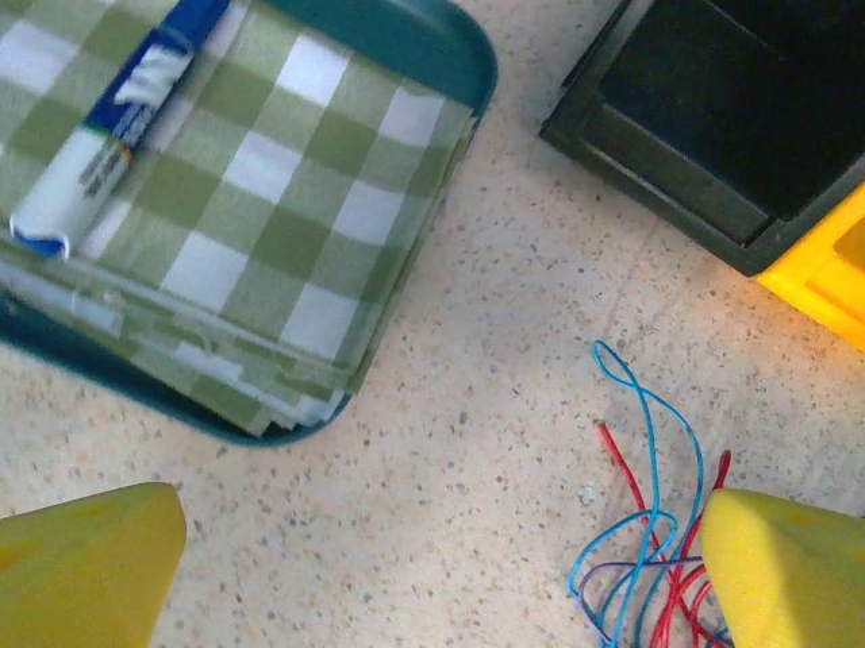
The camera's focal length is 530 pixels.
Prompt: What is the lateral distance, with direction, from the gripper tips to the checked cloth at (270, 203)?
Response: left: 2.7 inches

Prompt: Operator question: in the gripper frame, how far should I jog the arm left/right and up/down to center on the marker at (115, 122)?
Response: left: 4.6 inches, up: 2.1 inches

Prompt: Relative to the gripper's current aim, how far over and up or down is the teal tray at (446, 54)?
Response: right: 0.1 inches, up: 2.9 inches

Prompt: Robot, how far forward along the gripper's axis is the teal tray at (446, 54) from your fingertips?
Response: 8.4 inches

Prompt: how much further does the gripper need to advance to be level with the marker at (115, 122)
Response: 5.1 inches

